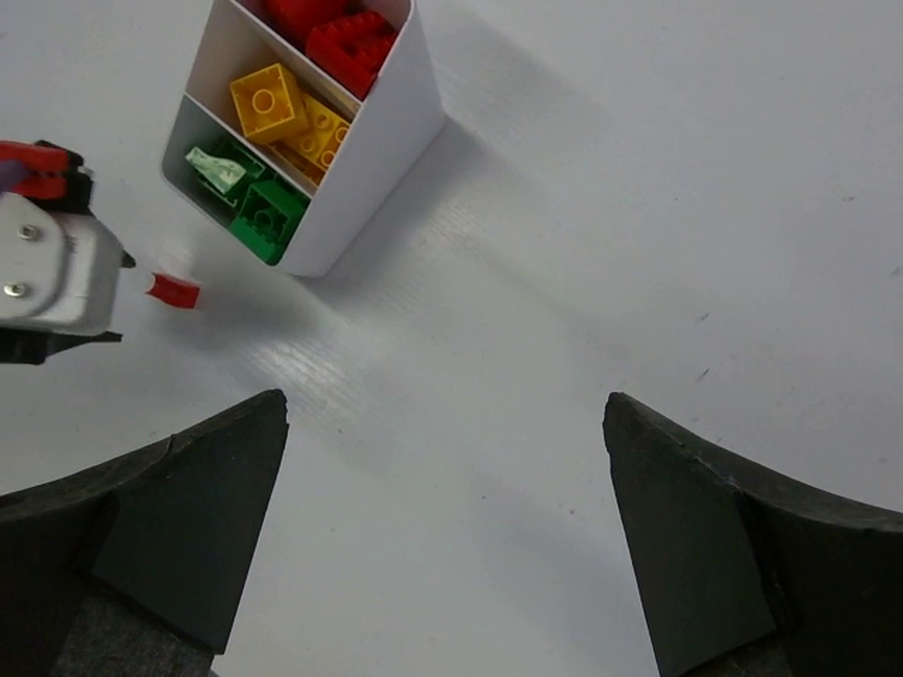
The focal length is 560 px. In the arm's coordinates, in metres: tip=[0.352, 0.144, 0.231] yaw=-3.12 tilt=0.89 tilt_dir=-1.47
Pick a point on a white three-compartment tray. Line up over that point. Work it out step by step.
White three-compartment tray: pixel (374, 141)
Spot straight below the gripper: (491, 367)
Error right in the image ≈ -0.055 m
Error up in the image ≈ 0.122 m
Image right, in the arm's axes = (cos(yaw), sin(yaw)) = (cos(-3.12), sin(-3.12)) = (-1.000, -0.022)
Image up, in the arm's axes = (-sin(yaw), cos(yaw)) = (0.022, -1.000)
Move = error right × image right + error up × image up = -0.055 × (-1.000, -0.022) + 0.122 × (0.022, -1.000) = (0.058, -0.121) m
Goal = tip + move = (0.352, 0.144) + (0.058, -0.121) = (0.410, 0.023) m
Distance to move = √(0.058² + (-0.121)²) = 0.134 m
Lined up already (within 0.02 m)? 0.134 ≥ 0.02, so no
